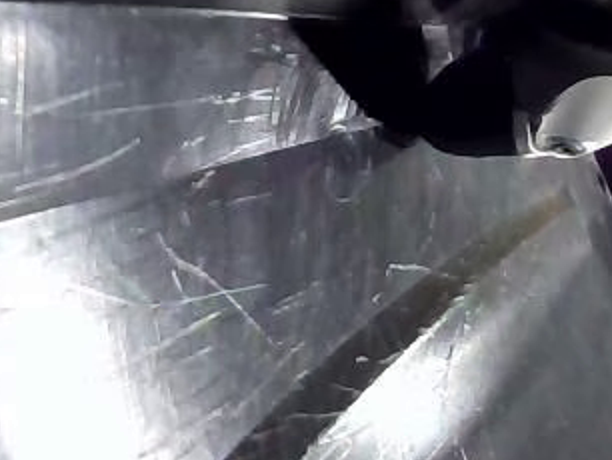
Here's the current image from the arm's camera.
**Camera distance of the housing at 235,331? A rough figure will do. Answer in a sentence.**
From the viewpoint of this photo, the housing at 235,331 is 0.09 metres away.

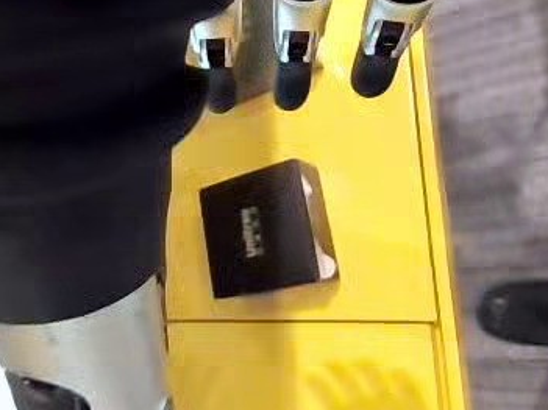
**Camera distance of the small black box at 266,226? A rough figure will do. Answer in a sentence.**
From the viewpoint of this photo, the small black box at 266,226 is 0.42 metres away.

